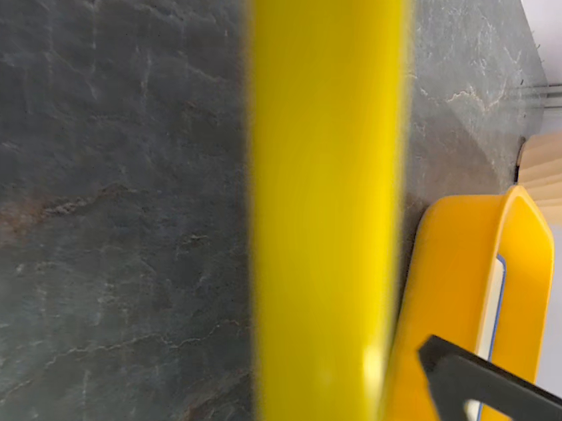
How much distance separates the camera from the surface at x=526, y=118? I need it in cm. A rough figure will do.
About 61cm
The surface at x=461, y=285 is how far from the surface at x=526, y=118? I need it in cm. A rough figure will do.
About 40cm
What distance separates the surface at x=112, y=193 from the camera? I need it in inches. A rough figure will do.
About 7in
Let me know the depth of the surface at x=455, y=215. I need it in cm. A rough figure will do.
About 34cm
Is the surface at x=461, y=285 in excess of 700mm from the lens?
No
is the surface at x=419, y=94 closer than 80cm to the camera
Yes
